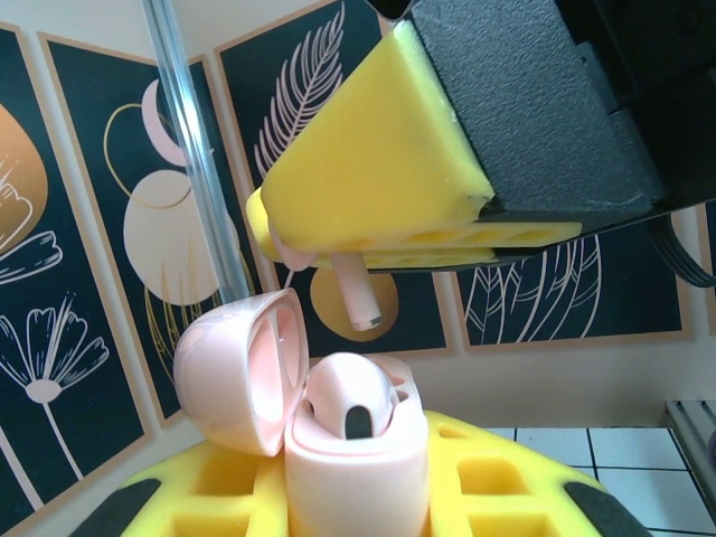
Input: Where in 3D space is the lid, relative to the camera? Use the camera axes x forward, y right, z down and give the answer in millimetres.
Output: (63, -16, 12)
Input: Estimate where the pale pink earbud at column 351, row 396 is relative to the camera in 3D, returning x, y, z in millimetres with axes x forward, y right, z down.
Output: (63, -1, 18)
